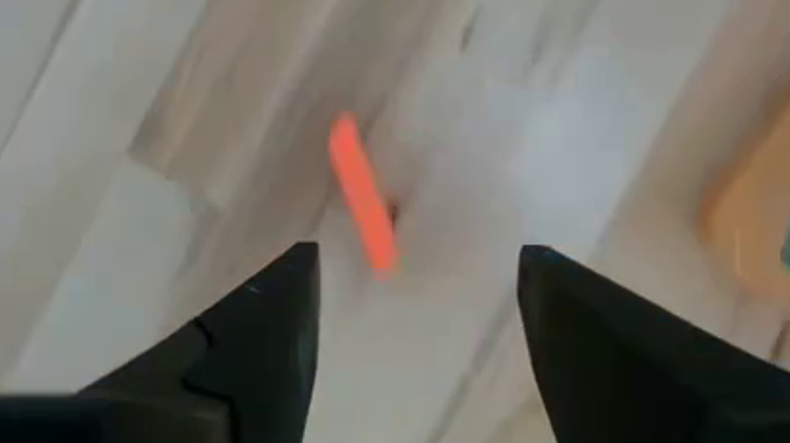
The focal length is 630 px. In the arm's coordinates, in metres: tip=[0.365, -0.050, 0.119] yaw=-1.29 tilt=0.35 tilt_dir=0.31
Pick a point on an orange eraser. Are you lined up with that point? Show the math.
Orange eraser: pixel (354, 170)
Going straight down, the gripper lands at: (393, 209)
Offset right in the picture ≈ -0.015 m
Offset up in the picture ≈ 0.015 m
Picture right, in the arm's axes = (cos(yaw), sin(yaw)) = (cos(-1.29), sin(-1.29)) = (0.277, -0.961)
Picture up, in the arm's axes = (-sin(yaw), cos(yaw)) = (0.961, 0.277)
Move = offset right · picture right + offset up · picture up = -0.015 · (0.277, -0.961) + 0.015 · (0.961, 0.277) = (0.010, 0.019) m
New position = tip + move = (0.365, -0.050) + (0.010, 0.019) = (0.375, -0.031) m
Length of the move = √(0.010² + 0.019²) = 0.021 m
Lined up (within 0.02 m)? 0.021 ≥ 0.02, so no
